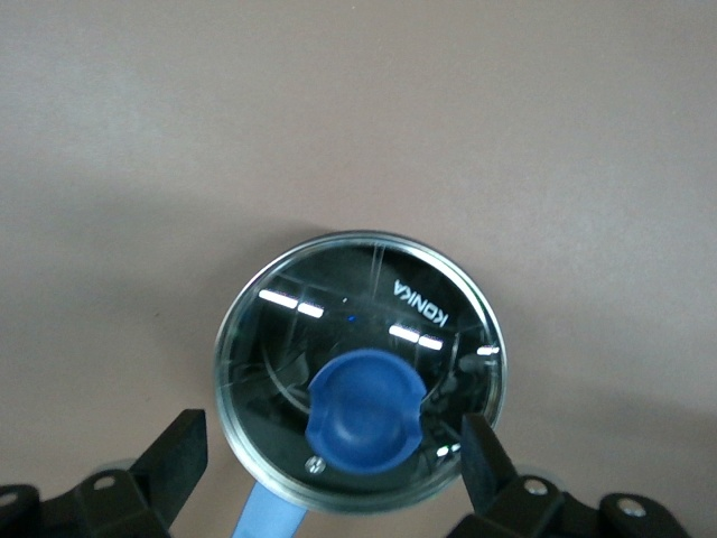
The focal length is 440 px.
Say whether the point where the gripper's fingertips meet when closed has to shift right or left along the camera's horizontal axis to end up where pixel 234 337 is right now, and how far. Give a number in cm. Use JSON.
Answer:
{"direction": "left", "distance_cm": 6.6}

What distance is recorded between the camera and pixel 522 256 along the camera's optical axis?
33.4 centimetres

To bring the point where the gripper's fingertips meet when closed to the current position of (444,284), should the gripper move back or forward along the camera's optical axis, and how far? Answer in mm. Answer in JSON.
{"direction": "forward", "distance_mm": 79}

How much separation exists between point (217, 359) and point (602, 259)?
11.46 inches

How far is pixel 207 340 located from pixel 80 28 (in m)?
0.240

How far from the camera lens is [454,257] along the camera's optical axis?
333 millimetres

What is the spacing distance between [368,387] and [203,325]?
0.180m

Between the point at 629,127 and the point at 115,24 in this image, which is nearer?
the point at 115,24

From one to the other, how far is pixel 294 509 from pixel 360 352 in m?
0.135

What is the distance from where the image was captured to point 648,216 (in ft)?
1.097

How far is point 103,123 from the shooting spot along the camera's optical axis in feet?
1.024

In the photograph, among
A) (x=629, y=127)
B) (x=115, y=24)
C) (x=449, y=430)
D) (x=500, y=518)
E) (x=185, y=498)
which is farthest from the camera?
(x=629, y=127)

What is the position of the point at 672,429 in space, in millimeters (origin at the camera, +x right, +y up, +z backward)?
(257, -129, -356)

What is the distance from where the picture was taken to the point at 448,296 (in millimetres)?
244

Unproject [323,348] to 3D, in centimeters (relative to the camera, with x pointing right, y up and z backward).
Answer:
(-2.7, -5.2, -30.3)

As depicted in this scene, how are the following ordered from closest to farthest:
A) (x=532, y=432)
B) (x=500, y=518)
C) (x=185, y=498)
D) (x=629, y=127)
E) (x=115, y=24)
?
(x=500, y=518)
(x=185, y=498)
(x=115, y=24)
(x=629, y=127)
(x=532, y=432)

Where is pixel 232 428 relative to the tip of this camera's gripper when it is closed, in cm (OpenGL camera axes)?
(-6.5, -2.8, -8.8)

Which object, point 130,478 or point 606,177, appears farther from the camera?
point 606,177

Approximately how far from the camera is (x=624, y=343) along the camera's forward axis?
346 mm

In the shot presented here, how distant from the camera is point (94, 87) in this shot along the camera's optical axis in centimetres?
30.9

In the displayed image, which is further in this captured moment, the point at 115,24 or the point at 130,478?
the point at 115,24

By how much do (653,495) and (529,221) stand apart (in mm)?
258

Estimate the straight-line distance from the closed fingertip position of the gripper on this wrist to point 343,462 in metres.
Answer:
0.048

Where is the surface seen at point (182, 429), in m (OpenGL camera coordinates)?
(-0.055, -0.048, -0.132)

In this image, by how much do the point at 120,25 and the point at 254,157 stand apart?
13.0cm

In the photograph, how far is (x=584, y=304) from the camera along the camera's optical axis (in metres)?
0.341

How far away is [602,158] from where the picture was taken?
0.328 m
